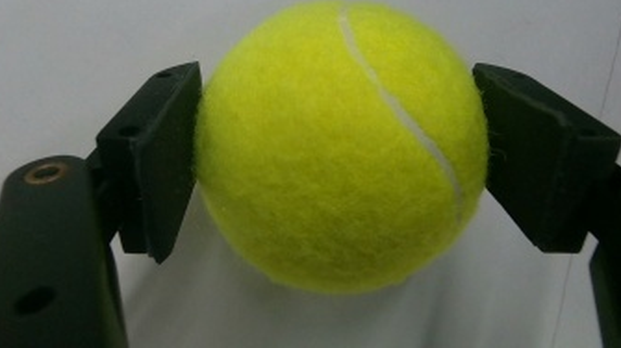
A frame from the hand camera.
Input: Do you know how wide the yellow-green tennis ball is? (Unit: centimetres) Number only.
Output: 6.5
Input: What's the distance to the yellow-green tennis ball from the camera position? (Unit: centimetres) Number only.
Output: 7.6
